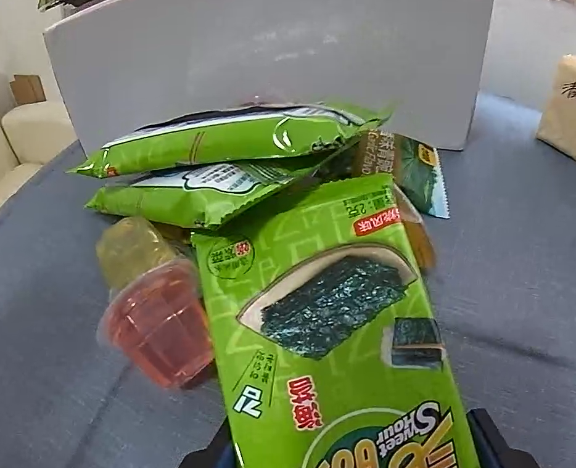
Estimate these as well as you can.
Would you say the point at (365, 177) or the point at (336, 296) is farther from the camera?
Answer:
The point at (365, 177)
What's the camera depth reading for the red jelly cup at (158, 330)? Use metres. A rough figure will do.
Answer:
About 0.12 metres
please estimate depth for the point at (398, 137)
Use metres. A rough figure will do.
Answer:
About 0.22 metres
